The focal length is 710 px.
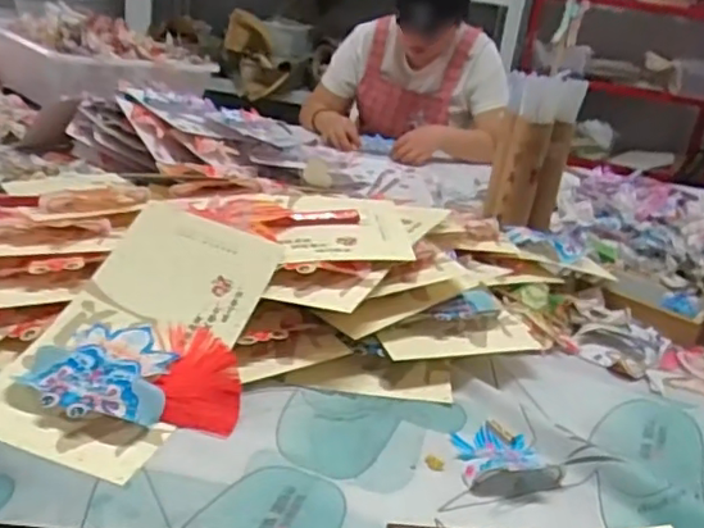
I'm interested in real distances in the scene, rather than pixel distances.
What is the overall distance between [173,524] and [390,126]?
1.567 m

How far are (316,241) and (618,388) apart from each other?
38.2 centimetres

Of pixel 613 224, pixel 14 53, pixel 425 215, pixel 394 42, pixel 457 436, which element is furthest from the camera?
pixel 394 42

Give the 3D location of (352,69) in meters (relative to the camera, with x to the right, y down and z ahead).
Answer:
(0.000, -0.546, 1.995)

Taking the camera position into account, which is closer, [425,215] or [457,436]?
[457,436]

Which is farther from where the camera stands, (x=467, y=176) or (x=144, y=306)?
(x=467, y=176)

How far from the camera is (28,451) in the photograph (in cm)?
57.4

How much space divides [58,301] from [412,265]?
38.9cm

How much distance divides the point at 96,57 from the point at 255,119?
0.514 meters

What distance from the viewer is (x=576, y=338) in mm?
921

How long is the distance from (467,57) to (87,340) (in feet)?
5.063

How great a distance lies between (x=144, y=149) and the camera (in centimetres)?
117.1

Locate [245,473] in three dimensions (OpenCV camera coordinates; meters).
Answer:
(-0.089, 0.176, 0.593)

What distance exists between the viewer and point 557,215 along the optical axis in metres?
1.419

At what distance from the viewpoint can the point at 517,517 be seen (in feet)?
1.919

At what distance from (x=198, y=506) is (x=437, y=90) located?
1629 millimetres

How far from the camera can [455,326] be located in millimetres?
821

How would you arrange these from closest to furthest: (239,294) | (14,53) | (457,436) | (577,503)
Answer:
1. (577,503)
2. (457,436)
3. (239,294)
4. (14,53)

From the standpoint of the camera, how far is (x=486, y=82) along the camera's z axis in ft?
6.259

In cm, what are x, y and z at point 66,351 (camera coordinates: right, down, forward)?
(-27.0, 8.3, 66.6)

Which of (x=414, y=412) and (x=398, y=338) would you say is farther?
(x=398, y=338)

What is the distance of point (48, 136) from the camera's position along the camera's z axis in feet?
4.472

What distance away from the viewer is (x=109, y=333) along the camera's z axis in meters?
0.695
